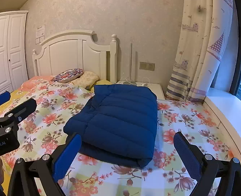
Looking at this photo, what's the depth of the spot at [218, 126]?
Looks like 37.0 cm.

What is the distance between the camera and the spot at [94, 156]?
27.4 cm from the camera.

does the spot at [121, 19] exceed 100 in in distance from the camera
No.

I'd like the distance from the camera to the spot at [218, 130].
I'd estimate 35.2 cm.

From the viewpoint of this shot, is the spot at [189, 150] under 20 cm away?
Yes.

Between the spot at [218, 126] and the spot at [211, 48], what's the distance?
I get 41.0 cm.

